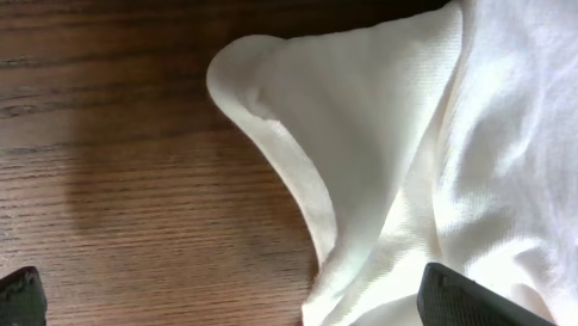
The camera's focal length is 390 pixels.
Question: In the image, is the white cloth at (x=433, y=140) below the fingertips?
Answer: No.

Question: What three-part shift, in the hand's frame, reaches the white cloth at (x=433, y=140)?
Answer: 0.057m to the right, 0.026m up and 0.030m forward.

